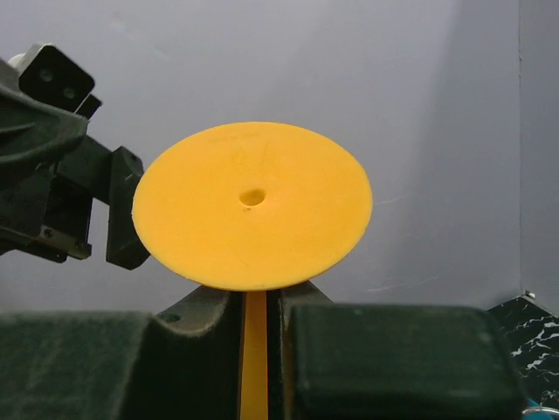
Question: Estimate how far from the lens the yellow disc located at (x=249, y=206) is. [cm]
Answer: 11.1 cm

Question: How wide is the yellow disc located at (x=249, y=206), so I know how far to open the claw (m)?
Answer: 0.073 m

